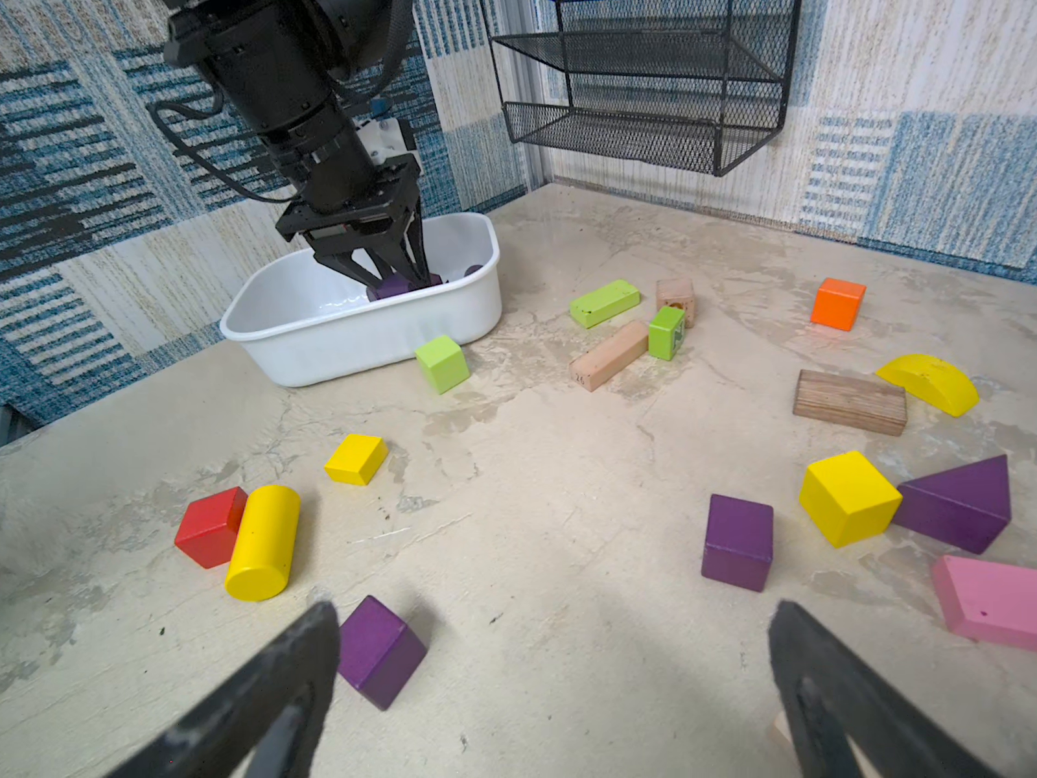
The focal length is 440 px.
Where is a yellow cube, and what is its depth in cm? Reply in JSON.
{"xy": [850, 500], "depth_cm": 21.4}
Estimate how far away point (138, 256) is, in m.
0.481
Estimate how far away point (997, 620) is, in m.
0.183
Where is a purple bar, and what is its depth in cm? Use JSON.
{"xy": [738, 555], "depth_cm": 20.4}
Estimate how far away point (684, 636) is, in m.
0.209
